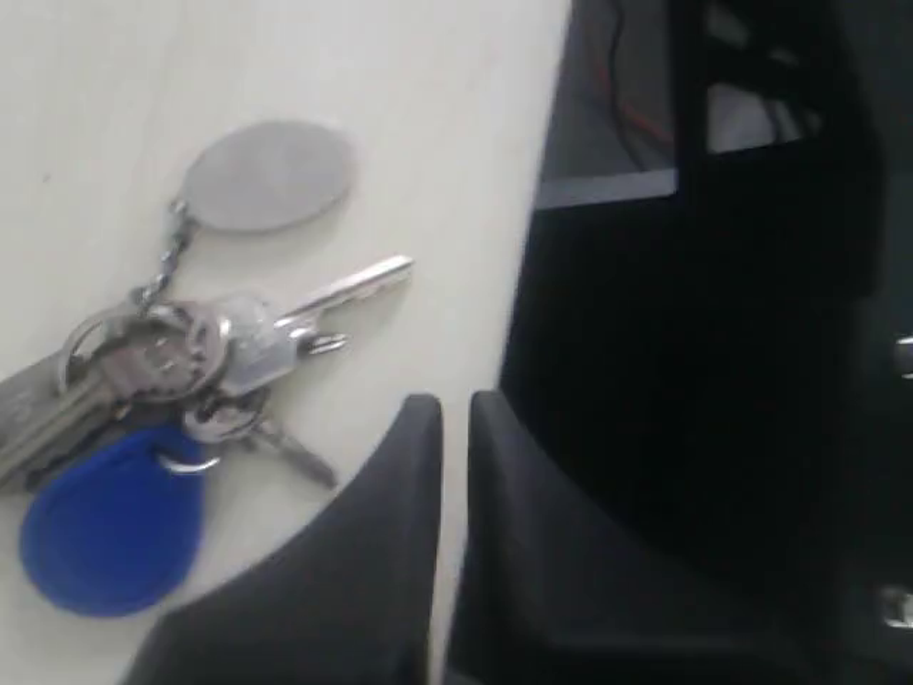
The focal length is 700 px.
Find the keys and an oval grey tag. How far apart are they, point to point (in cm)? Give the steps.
Keys: at (173, 358), depth ≈ 14.2 cm
Oval grey tag: at (268, 174), depth ≈ 15.5 cm
Difference in the image plane ≈ 4.3 cm
Depth difference = 15.5 - 14.2 = 1.3 cm
Total distance = √(difference in the image plane² + depth difference²) = √(4.3² + 1.3²) = 4.5 cm
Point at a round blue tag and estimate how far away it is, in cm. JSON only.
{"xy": [116, 521], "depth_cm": 13.6}
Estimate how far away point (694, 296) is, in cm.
17.2
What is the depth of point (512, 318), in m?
0.163
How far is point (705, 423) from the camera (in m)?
0.167
